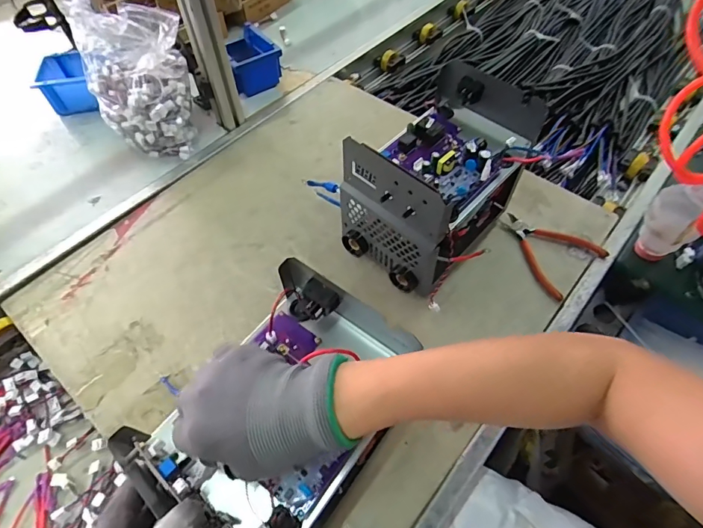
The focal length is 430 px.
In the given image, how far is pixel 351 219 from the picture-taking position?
58.0 cm

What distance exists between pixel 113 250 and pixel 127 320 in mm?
127

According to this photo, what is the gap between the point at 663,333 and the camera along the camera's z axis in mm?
641

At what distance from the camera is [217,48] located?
67.6cm

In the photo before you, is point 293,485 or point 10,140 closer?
point 293,485

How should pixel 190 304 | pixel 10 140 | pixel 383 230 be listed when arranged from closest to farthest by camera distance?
pixel 383 230
pixel 190 304
pixel 10 140

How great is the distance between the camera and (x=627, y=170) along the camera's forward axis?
2.527ft

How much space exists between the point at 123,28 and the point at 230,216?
0.331 m

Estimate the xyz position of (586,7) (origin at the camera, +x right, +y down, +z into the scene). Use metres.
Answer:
(0.591, -0.645, 1.083)

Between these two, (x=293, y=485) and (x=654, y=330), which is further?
(x=654, y=330)

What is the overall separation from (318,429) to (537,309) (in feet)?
1.322

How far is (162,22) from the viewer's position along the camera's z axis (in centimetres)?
65.7

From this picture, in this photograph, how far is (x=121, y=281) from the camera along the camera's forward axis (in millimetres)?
622

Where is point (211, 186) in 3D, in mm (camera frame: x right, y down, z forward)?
(-232, -128, 715)

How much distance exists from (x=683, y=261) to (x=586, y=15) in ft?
2.563

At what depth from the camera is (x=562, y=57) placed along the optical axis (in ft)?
3.242

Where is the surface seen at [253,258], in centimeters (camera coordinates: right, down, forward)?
(-14.3, -0.8, 63.1)

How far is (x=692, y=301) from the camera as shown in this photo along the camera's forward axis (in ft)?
1.855

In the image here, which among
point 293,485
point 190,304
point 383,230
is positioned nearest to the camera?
point 293,485

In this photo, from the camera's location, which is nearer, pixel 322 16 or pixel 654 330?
pixel 654 330

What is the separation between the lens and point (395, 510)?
46.0 cm

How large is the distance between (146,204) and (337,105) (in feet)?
1.274

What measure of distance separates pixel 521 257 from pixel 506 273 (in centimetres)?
3.7
